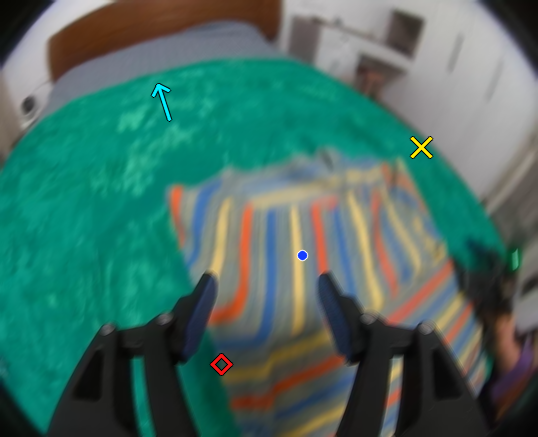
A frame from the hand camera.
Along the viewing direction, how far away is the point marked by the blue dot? approximately 208 millimetres
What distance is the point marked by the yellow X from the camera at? approximately 374 millimetres
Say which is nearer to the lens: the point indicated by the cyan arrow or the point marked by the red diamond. the point marked by the red diamond
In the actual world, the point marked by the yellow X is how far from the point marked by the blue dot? approximately 435 millimetres
